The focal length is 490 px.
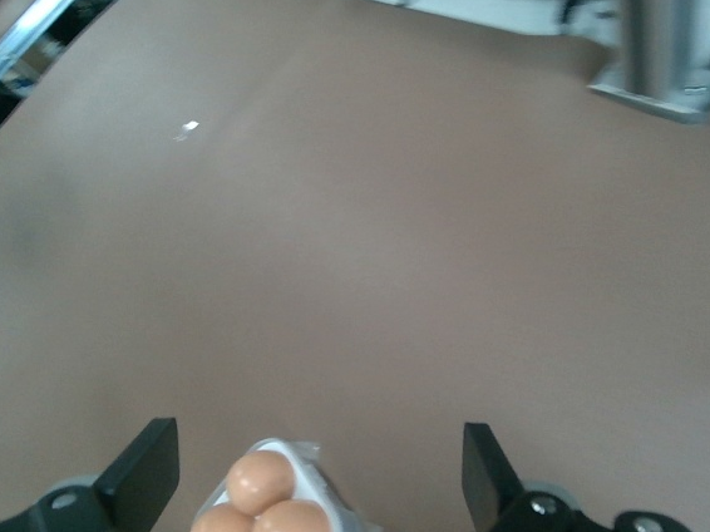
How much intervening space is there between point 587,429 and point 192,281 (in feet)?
1.344

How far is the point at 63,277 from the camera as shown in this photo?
67.6 centimetres

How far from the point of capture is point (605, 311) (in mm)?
321

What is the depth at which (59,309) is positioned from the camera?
643 mm

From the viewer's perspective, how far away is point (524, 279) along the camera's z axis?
358 millimetres

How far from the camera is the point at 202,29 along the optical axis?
820 millimetres

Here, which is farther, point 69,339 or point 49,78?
point 49,78

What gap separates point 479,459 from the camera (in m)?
0.126

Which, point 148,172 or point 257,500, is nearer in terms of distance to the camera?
point 257,500

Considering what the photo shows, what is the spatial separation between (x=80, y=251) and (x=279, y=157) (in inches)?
13.37

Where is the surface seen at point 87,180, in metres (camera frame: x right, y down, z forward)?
(-0.430, -0.138, 0.773)

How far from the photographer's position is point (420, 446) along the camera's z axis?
34.1cm

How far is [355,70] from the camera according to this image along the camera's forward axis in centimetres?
56.4

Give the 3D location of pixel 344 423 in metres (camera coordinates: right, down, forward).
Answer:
(-0.008, 0.121, 0.376)

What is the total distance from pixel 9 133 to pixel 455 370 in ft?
3.796

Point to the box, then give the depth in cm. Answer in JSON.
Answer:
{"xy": [307, 481], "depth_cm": 32.9}

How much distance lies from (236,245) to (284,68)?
0.269 metres

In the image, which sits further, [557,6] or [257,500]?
[557,6]
